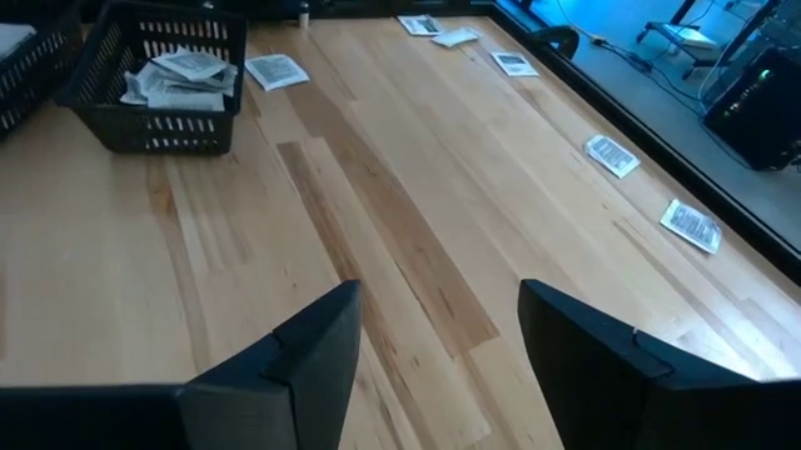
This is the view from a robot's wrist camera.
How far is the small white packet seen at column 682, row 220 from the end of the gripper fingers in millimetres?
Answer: 411
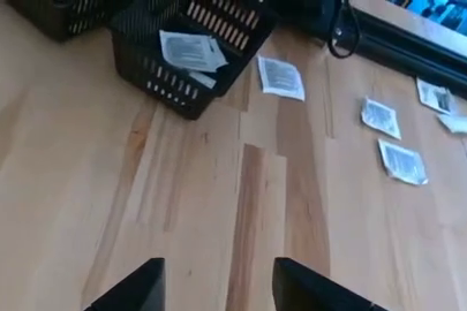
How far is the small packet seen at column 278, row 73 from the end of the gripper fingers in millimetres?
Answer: 363
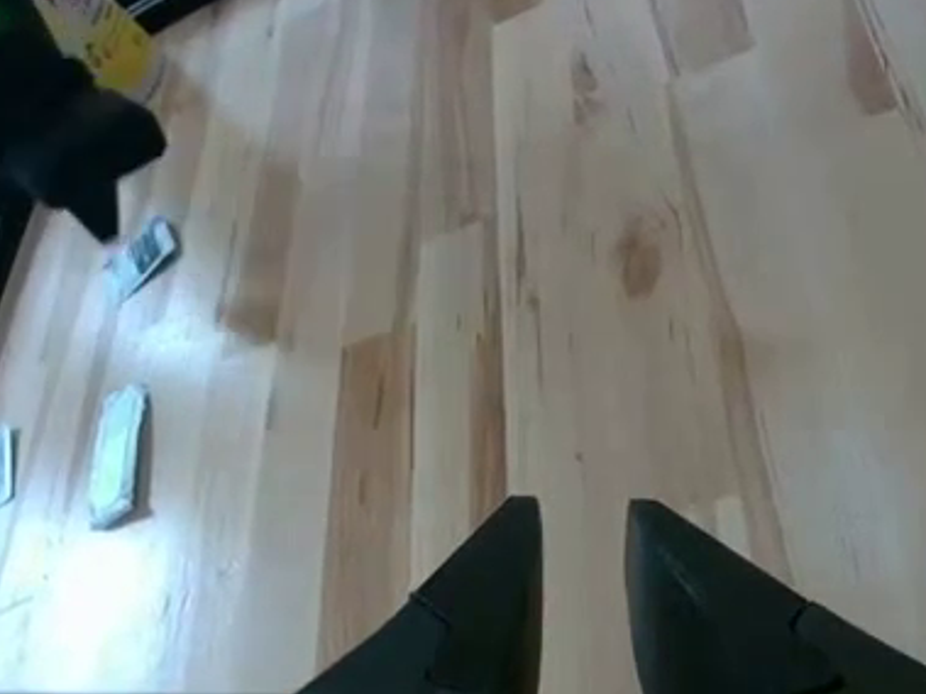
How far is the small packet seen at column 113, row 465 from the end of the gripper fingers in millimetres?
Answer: 397
